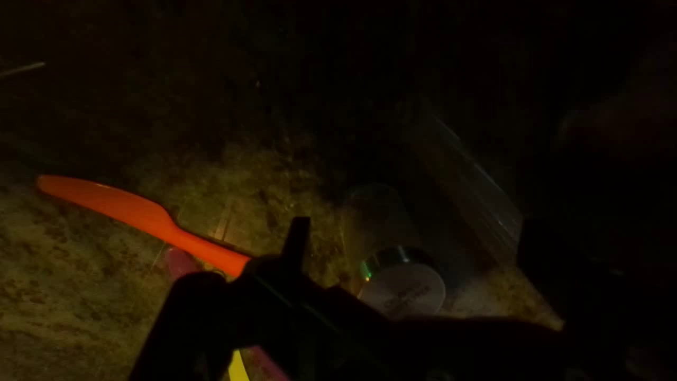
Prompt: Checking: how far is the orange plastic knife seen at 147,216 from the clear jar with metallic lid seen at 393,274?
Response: about 16.8 cm

